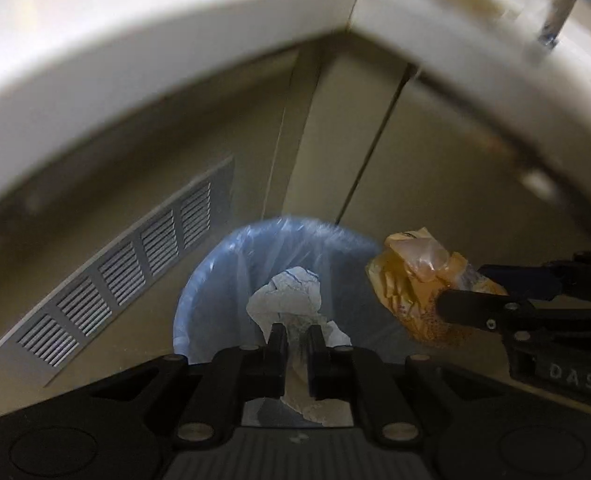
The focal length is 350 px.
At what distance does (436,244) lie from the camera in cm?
18.4

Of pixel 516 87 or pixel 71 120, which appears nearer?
pixel 71 120

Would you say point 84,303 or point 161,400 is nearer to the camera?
point 161,400

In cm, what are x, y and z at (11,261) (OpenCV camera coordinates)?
(-13.7, 0.9, 12.7)

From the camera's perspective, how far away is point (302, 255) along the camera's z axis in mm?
373

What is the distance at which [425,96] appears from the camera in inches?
9.45

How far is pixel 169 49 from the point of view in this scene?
0.380 ft

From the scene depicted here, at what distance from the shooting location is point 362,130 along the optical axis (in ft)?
0.98

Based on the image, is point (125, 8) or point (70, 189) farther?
point (70, 189)

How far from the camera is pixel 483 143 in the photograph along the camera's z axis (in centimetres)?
23.2

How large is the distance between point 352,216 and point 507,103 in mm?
214

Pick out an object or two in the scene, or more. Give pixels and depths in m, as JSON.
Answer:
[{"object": "blue-lined trash bin", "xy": [214, 288], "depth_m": 0.320}, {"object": "yellow plastic wrapper", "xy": [415, 278], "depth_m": 0.184}, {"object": "floor vent grille", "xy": [120, 274], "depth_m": 0.217}, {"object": "crumpled white paper wad", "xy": [290, 300], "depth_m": 0.168}, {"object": "white countertop", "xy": [143, 58], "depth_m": 0.109}]

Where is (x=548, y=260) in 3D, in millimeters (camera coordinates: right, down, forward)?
(219, 16, 244)

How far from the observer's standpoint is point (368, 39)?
23.4 cm

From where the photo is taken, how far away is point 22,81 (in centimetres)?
7.2

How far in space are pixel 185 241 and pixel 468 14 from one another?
30.8 centimetres

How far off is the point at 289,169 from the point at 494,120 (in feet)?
0.70

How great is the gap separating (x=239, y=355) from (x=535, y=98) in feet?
0.72
